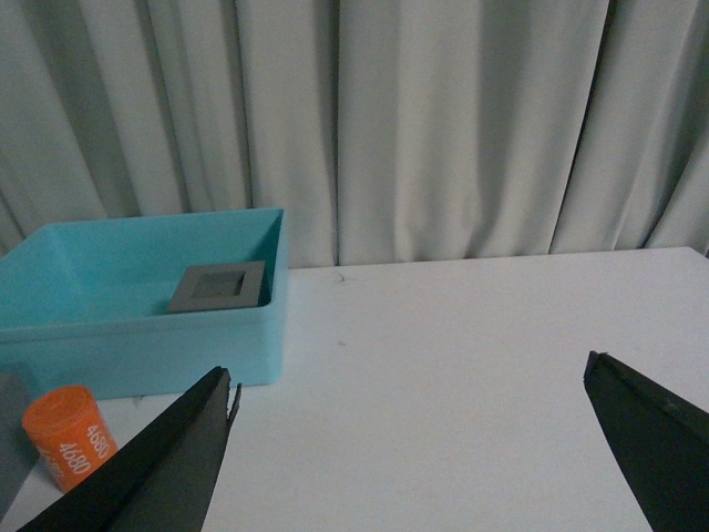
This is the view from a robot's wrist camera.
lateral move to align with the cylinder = 22.4 centimeters left
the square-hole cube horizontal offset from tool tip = 15.6 centimeters left
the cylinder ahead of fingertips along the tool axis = 14.2 centimeters
